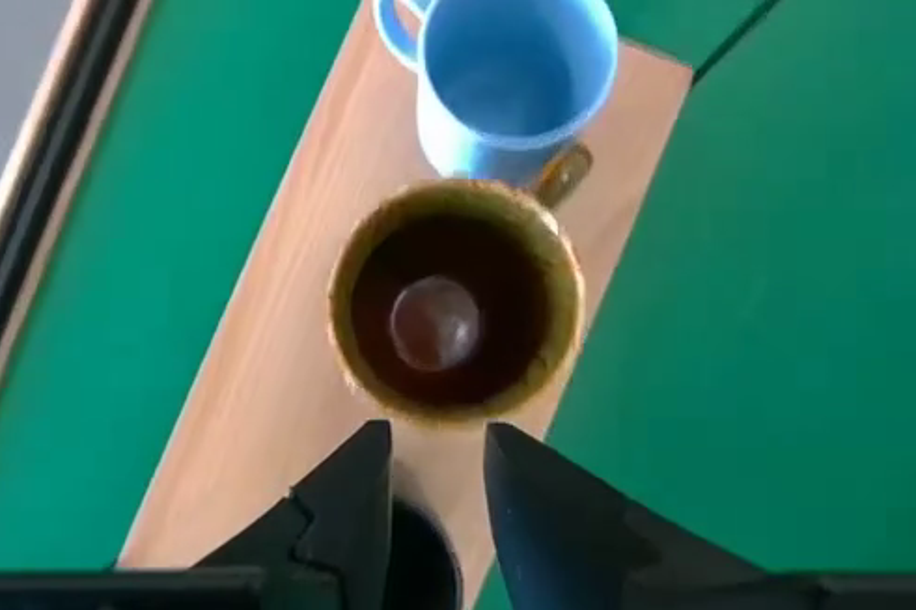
**Scanning the photo bottom row first and moving up, which gets encountered later, the brown-gold mug at pixel (456, 286) or the blue mug at pixel (510, 58)?**
the blue mug

**Using the usual image convention with the origin at the top-left corner, which has a greater row index: the blue mug at pixel (510, 58) or the brown-gold mug at pixel (456, 286)?**
the brown-gold mug

